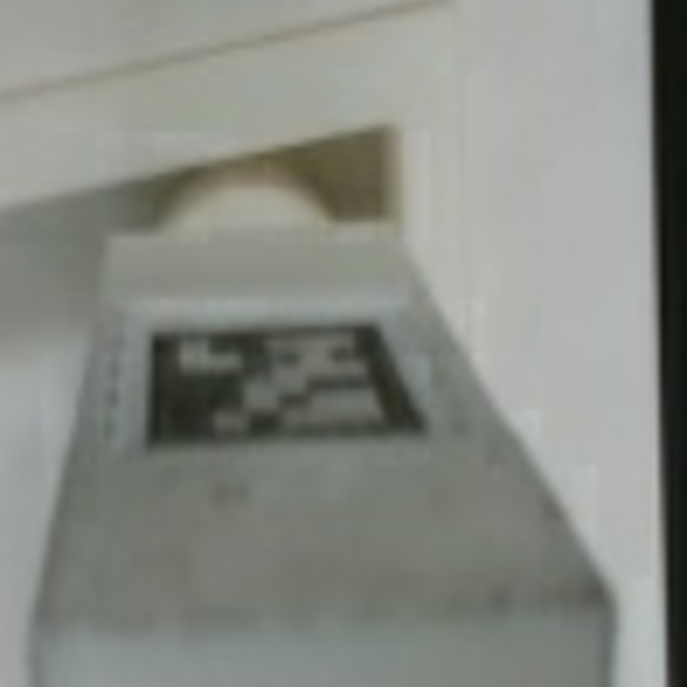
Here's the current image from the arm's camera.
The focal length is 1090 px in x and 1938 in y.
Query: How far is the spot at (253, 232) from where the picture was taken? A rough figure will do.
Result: 0.11 m
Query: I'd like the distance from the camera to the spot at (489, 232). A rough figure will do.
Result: 0.12 m
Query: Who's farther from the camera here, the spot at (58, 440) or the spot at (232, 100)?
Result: The spot at (58, 440)
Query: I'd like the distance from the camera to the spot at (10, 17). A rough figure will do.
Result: 0.12 m
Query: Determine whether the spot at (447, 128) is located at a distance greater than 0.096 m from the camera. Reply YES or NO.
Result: YES
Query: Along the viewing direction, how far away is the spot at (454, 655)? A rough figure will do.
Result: 0.06 m
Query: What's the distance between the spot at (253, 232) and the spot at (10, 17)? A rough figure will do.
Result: 0.03 m
